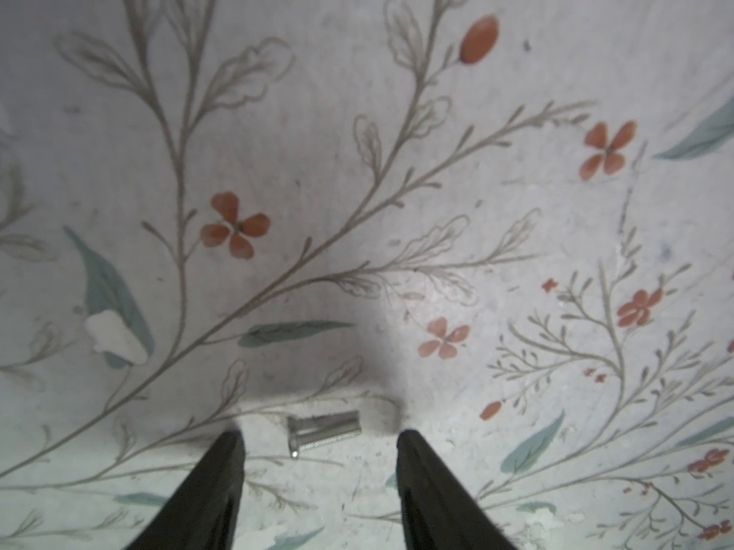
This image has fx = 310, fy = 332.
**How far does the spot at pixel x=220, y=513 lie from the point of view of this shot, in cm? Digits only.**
7.4

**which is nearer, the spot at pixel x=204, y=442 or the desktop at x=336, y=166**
desktop at x=336, y=166

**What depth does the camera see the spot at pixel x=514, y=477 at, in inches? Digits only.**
5.0

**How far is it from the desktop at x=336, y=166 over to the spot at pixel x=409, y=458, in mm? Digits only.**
68

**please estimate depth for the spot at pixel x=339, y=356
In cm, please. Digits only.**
8.1

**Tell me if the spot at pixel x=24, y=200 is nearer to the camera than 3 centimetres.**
no

